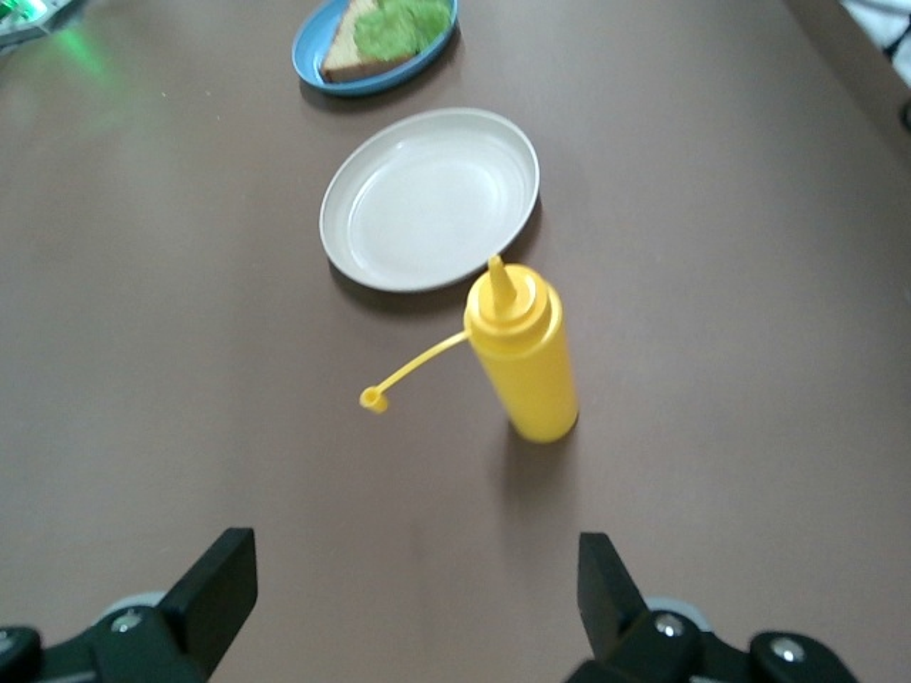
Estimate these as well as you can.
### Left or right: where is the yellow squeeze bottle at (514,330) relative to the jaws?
right

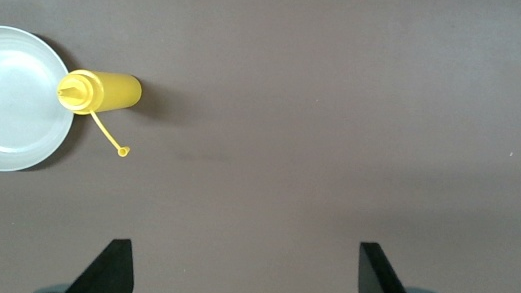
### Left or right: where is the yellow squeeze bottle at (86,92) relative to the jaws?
left

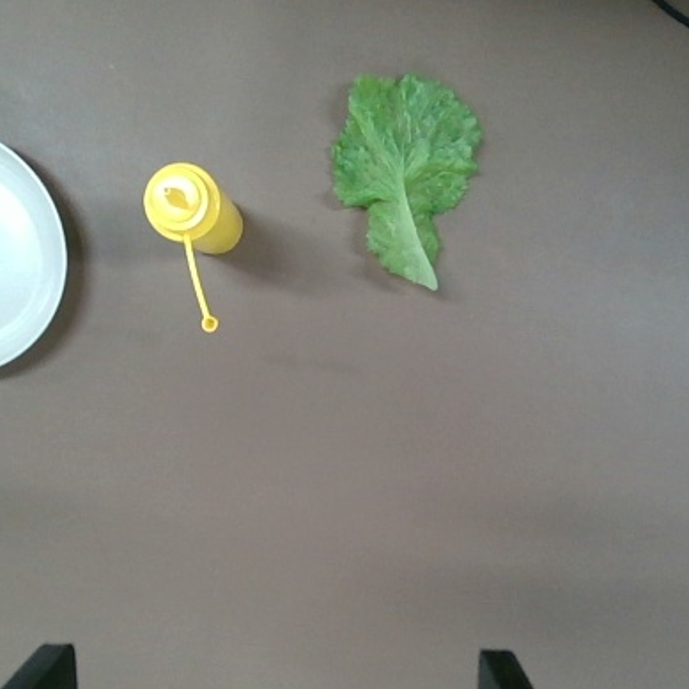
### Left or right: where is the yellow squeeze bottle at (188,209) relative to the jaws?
left

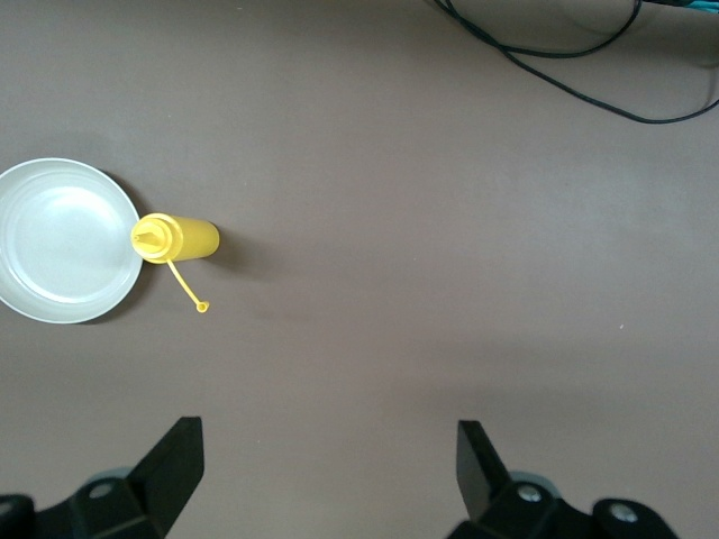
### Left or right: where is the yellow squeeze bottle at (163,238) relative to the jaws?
left

